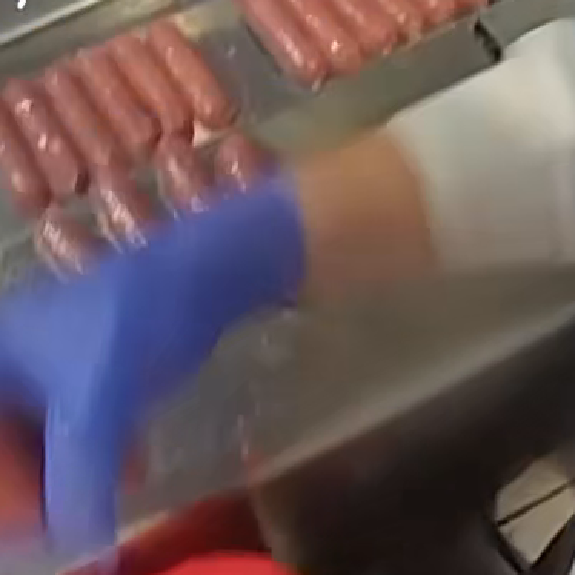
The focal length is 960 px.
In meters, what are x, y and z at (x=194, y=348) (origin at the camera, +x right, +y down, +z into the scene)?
(-0.035, 0.022, 0.356)

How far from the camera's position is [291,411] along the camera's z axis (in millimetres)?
442

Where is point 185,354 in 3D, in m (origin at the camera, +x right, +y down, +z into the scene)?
(-0.038, 0.025, 0.356)

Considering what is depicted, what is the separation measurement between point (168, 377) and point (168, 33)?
11.24 inches

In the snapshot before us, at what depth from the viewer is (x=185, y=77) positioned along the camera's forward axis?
546mm

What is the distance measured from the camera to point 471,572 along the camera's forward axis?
4.009 feet

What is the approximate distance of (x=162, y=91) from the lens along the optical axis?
545mm

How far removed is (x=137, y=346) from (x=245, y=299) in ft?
0.142

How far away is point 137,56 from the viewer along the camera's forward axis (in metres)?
0.557

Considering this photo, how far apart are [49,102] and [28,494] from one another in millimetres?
312

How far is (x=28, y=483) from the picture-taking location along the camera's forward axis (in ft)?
0.973

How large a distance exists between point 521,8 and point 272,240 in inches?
10.78

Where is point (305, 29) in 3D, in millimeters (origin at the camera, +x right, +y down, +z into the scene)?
(10, -151, 564)

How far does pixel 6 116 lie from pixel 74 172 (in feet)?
0.191

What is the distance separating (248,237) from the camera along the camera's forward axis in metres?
0.344

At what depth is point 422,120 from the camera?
0.364 m

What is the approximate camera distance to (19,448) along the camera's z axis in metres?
0.298
